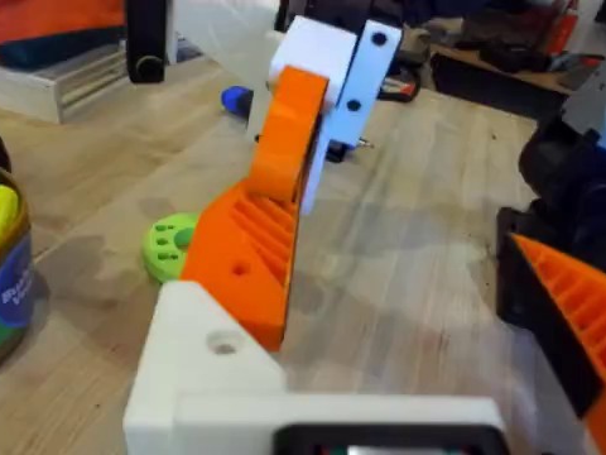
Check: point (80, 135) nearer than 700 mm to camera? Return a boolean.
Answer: true
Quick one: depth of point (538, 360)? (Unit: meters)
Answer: around 0.388 m
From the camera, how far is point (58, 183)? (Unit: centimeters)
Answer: around 46.0 cm
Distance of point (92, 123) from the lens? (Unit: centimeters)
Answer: around 57.0 cm
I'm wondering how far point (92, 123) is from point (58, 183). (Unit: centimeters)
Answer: around 14.1 cm
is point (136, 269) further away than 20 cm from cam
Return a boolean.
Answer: true
